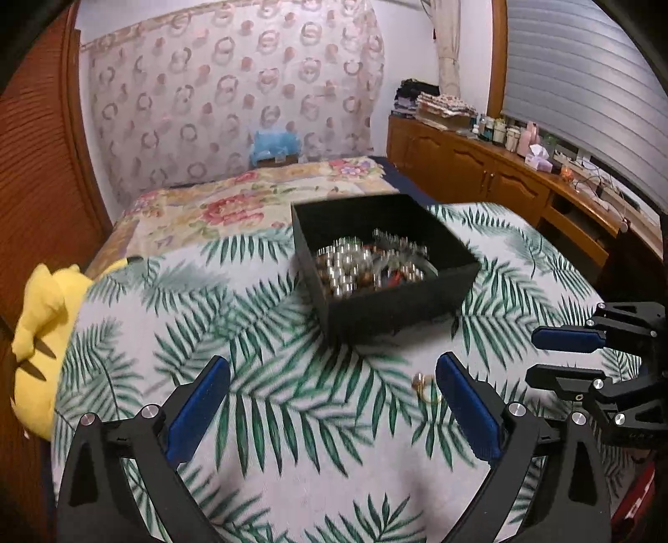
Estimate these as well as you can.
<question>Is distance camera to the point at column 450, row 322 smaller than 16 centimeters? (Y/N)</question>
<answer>N</answer>
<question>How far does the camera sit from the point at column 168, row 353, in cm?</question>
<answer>About 18 centimeters</answer>
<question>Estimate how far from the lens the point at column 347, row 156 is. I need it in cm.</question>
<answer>About 195 centimeters</answer>
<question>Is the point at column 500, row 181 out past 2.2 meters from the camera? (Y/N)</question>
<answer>N</answer>
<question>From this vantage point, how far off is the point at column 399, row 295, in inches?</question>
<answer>About 7 inches</answer>
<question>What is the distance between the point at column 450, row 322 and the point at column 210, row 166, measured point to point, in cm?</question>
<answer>About 205 centimeters</answer>
